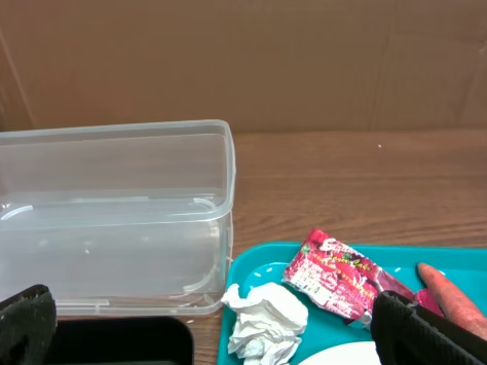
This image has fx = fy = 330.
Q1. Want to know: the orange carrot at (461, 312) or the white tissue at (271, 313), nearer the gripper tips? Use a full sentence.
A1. Weighing the orange carrot at (461, 312) against the white tissue at (271, 313), the one closer to the hand is the white tissue.

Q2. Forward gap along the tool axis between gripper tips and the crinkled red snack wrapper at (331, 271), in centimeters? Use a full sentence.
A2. The gripper's remaining advance to be level with the crinkled red snack wrapper at (331, 271) is 15.8 centimetres.

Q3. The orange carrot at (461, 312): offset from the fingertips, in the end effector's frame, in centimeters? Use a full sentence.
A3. The TCP reaches the orange carrot at (461, 312) after a tool-frame translation of 18.7 centimetres to the right, 12.2 centimetres down and 11.1 centimetres forward.

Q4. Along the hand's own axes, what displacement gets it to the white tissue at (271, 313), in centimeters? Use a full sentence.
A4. The TCP reaches the white tissue at (271, 313) after a tool-frame translation of 4.3 centimetres to the right, 12.0 centimetres down and 10.9 centimetres forward.

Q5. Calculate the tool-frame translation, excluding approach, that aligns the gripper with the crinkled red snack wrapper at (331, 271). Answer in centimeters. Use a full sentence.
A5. To center the crinkled red snack wrapper at (331, 271) on the tool axis, the gripper moves 10.3 centimetres to the right and 12.4 centimetres down.

